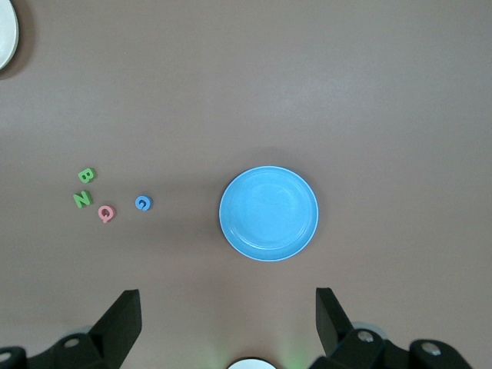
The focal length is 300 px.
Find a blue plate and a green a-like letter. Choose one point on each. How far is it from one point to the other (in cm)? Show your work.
Blue plate: pixel (269, 205), depth ≈ 61.2 cm
Green a-like letter: pixel (82, 199), depth ≈ 63.1 cm
Gap in the image plane ≈ 39.7 cm
Depth gap = 63.1 - 61.2 = 1.9 cm
Straight-line distance = sqrt(gap in the image plane^2 + depth gap^2) = sqrt(39.7^2 + 1.9^2) = 39.7 cm
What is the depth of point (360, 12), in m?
0.542
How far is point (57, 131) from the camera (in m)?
0.615
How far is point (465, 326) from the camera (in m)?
0.640
